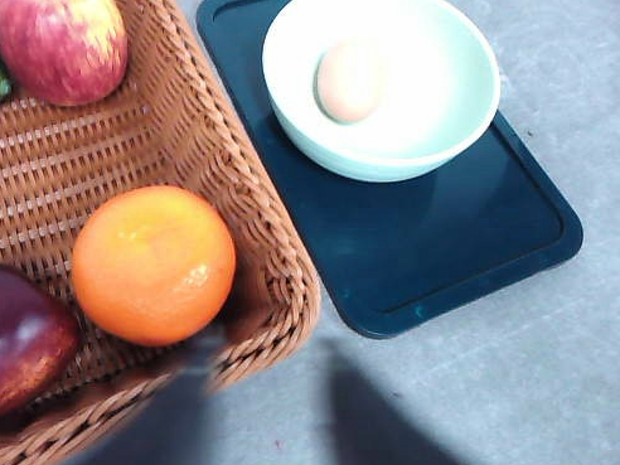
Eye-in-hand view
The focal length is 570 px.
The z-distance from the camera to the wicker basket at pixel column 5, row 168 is 13 inches.
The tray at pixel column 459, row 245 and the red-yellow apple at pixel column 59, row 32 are 10 inches apart.
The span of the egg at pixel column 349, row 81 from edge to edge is 2 inches.
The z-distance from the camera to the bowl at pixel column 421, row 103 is 15 inches.
